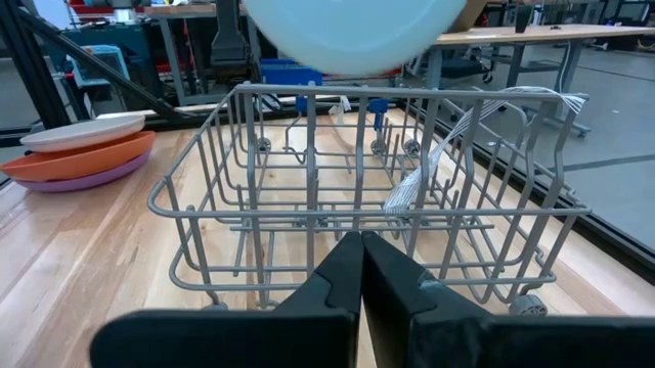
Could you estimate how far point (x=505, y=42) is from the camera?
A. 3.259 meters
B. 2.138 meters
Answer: B. 2.138 meters
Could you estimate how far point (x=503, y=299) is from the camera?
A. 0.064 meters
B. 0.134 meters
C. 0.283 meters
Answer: C. 0.283 meters
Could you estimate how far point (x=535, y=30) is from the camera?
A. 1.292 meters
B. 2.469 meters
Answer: B. 2.469 meters
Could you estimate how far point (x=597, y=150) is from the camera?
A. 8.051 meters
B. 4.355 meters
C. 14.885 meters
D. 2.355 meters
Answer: D. 2.355 meters
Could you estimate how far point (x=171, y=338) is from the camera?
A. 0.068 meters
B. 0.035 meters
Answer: B. 0.035 meters
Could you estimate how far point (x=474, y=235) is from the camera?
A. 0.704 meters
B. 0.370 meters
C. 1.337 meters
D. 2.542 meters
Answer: B. 0.370 meters
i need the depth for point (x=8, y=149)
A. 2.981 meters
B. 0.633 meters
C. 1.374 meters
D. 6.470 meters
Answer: B. 0.633 meters
